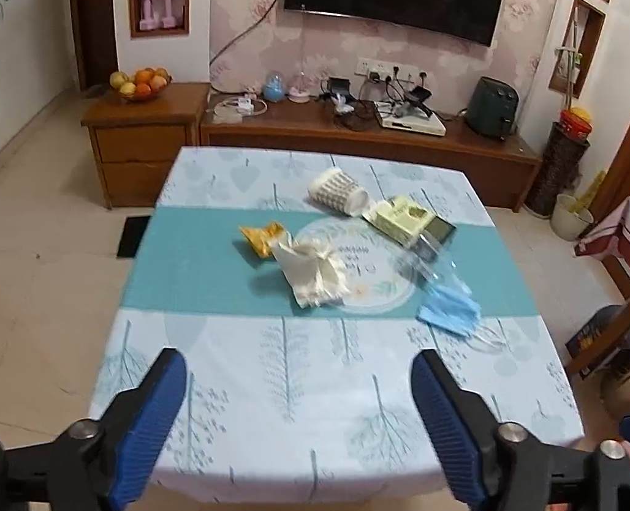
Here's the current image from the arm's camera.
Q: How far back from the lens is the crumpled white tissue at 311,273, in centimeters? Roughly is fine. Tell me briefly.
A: Looking through the camera, the crumpled white tissue at 311,273 is about 51 cm away.
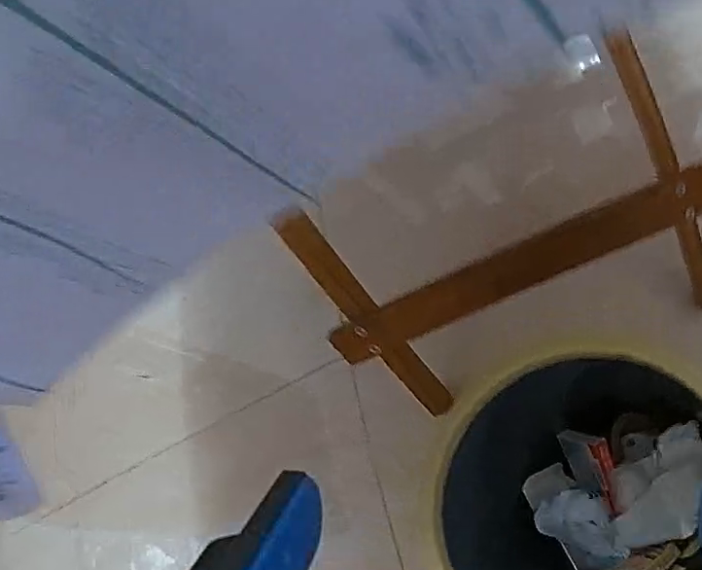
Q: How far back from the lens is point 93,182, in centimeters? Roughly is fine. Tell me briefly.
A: Looking through the camera, point 93,182 is about 18 cm away.
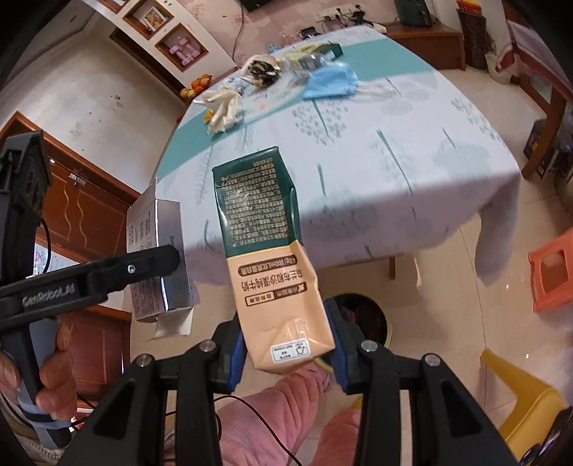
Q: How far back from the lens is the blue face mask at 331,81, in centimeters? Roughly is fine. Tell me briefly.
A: Looking through the camera, the blue face mask at 331,81 is about 26 cm away.
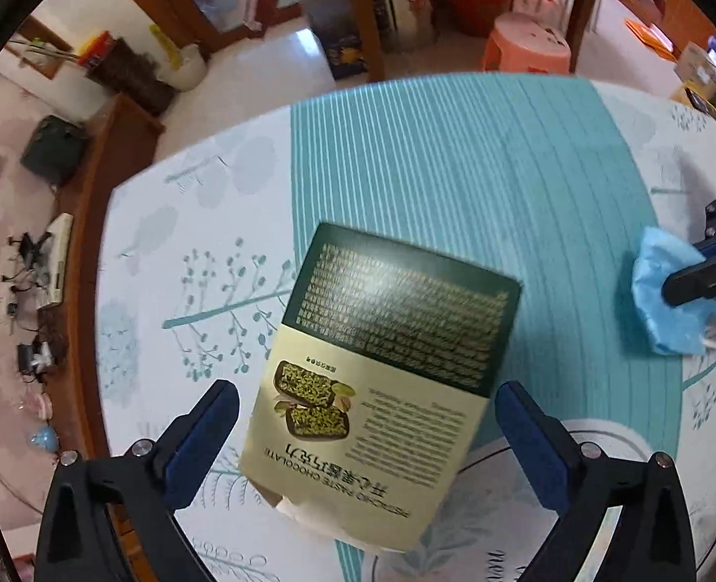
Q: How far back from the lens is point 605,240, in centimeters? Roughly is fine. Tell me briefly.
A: Looking through the camera, point 605,240 is about 13 cm away.
